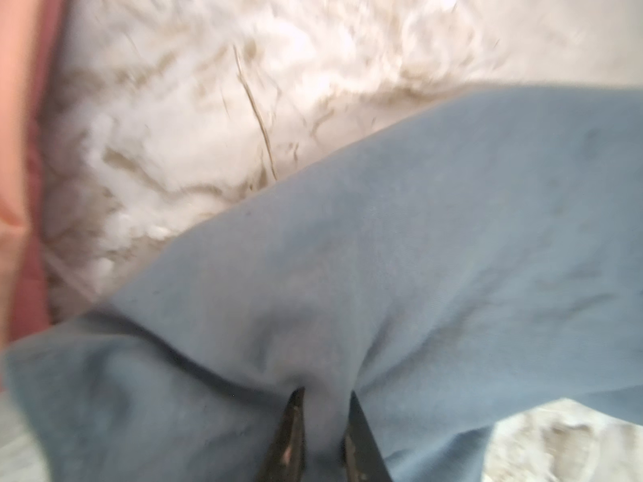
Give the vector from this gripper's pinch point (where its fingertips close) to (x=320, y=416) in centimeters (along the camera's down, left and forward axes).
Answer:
(-0.4, 0.1, -1.1)

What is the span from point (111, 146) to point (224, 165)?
0.06 m

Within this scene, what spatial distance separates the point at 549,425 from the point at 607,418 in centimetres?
3.9

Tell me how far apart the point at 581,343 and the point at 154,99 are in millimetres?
278

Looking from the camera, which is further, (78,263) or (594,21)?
(594,21)

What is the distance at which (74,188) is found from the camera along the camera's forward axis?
0.16m

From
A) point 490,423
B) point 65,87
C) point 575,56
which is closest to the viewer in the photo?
point 490,423

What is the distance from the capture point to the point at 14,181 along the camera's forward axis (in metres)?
0.12

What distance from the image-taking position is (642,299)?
0.15 m

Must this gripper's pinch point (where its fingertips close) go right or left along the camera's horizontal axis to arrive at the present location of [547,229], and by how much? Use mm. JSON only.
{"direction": "right", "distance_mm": 119}

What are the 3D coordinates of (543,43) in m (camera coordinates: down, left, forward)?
(-0.131, -0.158, 0.194)

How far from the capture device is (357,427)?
0.07 m

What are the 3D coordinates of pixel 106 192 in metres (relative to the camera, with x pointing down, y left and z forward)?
(-0.025, 0.122, 0.157)

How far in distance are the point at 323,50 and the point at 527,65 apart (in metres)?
0.14

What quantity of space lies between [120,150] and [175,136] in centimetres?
3.1

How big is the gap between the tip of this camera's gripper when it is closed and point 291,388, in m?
0.02

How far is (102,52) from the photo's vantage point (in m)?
0.17

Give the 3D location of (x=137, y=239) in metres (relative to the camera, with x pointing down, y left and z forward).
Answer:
(0.000, 0.103, 0.154)

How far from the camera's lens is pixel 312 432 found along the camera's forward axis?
0.08 metres

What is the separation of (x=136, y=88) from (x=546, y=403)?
30.3 cm

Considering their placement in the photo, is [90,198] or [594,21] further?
[594,21]

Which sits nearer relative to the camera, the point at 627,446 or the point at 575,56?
the point at 627,446

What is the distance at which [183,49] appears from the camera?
0.17 meters

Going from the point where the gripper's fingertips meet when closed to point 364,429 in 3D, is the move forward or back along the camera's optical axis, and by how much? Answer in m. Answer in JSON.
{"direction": "back", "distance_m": 0.021}

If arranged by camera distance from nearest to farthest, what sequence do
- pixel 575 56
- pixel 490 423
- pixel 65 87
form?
1. pixel 490 423
2. pixel 65 87
3. pixel 575 56

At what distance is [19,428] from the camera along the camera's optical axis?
5.37 inches

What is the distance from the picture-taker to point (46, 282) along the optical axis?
146 mm
